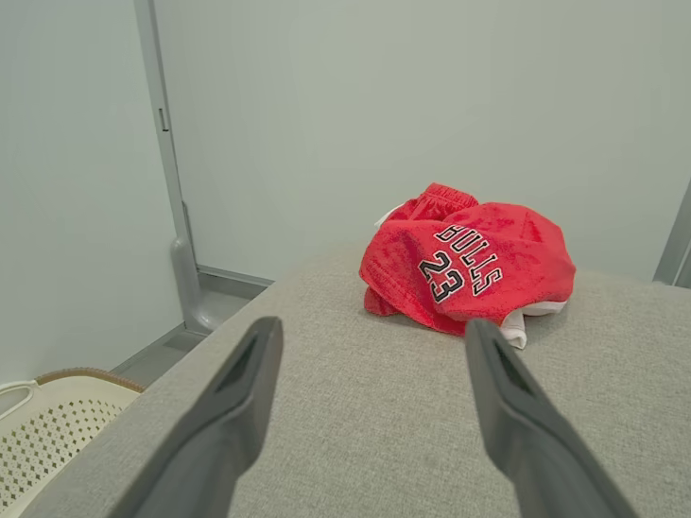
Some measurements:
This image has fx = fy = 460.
I'm about to grab the garment seen at (469, 262). How wide is it?
=> 0.169 meters
I'd like the distance from the camera to the basket seen at (18, 447).
=> 0.634 meters
